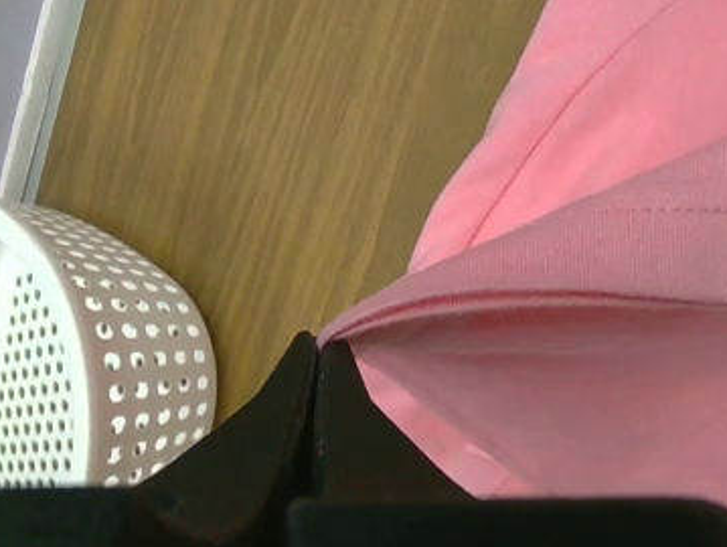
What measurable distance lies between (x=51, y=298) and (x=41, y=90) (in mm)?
211

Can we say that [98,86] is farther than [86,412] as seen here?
Yes

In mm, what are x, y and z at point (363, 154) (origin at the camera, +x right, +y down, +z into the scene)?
(0, -45, 302)

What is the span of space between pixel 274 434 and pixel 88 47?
368 millimetres

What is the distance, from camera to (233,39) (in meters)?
0.343

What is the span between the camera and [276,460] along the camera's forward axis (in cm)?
8.6

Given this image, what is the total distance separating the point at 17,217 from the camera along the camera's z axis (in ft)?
0.970

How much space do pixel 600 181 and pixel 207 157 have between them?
185 millimetres

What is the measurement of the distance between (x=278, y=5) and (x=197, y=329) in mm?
141

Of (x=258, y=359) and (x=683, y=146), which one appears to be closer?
(x=683, y=146)

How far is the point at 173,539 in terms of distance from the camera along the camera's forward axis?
41 millimetres

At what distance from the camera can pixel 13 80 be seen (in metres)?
0.450

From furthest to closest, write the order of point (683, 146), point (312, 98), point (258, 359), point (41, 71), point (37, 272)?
point (41, 71) > point (258, 359) > point (312, 98) > point (37, 272) > point (683, 146)

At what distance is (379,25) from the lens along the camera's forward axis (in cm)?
29.5

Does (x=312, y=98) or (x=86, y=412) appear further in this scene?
(x=312, y=98)

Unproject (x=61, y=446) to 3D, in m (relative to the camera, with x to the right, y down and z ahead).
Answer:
(-0.163, 0.093, 0.427)

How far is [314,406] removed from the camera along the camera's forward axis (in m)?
0.106

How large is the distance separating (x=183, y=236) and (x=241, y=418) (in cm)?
27.8

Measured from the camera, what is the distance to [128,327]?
308 mm

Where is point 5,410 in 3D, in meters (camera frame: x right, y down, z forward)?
(-0.211, 0.080, 0.463)

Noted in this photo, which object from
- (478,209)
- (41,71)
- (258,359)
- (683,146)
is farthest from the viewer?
(41,71)

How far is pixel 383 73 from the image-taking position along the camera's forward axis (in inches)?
11.60

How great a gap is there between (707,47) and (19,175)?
378 mm
